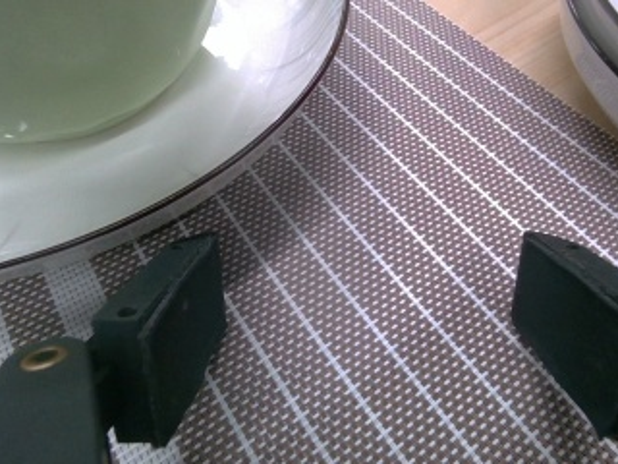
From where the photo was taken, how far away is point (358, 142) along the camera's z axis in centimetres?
13.3

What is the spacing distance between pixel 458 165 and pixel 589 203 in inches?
1.55

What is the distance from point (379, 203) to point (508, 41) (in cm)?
9.2

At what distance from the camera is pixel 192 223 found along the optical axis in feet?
0.392

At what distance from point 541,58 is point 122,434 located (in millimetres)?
171

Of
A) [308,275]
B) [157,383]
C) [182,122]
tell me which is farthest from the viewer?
[182,122]

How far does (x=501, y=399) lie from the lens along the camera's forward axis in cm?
9.3

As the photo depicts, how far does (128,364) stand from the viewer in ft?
0.205

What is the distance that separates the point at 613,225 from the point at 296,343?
0.312 feet

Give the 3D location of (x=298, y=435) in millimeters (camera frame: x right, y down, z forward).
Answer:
(-2, 45, 92)

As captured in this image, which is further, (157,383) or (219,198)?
(219,198)

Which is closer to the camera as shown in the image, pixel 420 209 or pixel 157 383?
pixel 157 383

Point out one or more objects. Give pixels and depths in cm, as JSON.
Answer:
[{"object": "green bowl", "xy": [43, 66], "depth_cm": 8.7}, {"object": "striped placemat", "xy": [383, 194], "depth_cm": 12.2}, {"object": "white plate", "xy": [114, 184], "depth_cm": 12.4}]

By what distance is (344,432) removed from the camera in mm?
92

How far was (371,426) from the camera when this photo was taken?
9.2 centimetres

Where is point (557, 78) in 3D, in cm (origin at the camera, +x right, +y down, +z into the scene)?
(8.9, -5.5, 14.5)

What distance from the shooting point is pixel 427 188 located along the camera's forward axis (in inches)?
4.83

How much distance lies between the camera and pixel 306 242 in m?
0.115
